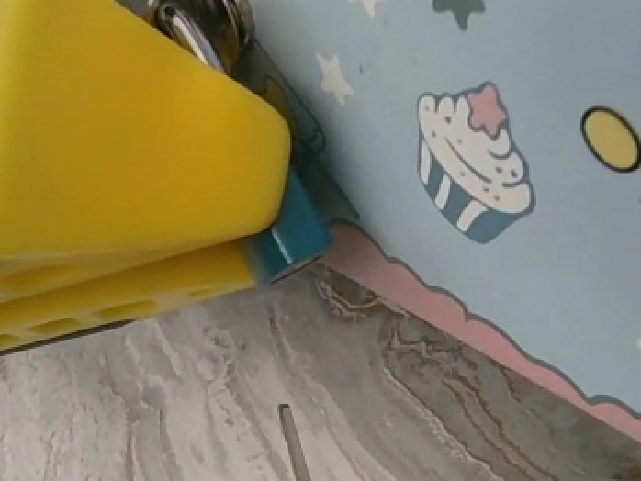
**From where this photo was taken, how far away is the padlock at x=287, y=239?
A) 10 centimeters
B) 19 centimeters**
A)

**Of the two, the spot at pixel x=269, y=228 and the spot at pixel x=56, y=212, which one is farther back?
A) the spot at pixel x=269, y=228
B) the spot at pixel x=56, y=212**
A)

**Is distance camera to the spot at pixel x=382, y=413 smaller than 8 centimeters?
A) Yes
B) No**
B)

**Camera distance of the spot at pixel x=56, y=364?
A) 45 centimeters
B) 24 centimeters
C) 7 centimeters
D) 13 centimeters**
B)

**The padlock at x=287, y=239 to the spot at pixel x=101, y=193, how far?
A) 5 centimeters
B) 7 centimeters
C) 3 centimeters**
C)

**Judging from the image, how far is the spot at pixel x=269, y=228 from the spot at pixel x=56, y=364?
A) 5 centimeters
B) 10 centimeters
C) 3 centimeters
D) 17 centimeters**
D)

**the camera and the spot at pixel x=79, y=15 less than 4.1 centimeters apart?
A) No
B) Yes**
A)

